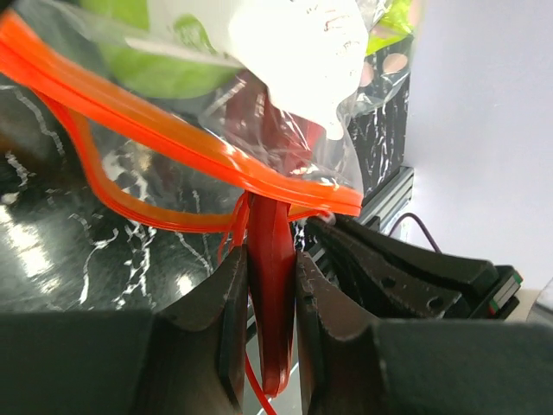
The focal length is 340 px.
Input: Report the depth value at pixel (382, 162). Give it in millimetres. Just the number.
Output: 595
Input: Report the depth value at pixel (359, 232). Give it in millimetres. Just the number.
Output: 236
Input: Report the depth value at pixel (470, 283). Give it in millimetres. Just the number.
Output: 178
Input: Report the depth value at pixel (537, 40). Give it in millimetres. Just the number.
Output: 531
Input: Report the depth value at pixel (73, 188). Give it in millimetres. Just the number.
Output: 194
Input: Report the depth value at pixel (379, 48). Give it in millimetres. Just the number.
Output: 351
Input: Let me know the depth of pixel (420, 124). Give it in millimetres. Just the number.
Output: 693
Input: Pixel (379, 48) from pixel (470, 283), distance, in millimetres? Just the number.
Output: 271
